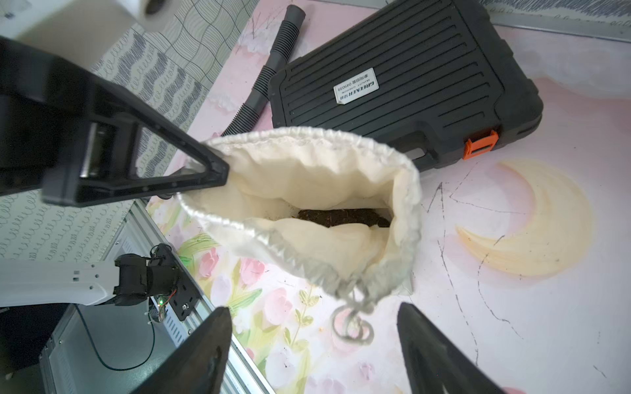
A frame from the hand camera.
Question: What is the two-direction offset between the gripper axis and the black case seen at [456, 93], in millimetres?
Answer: right 193 and up 66

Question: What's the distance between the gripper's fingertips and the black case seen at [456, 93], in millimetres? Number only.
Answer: 333

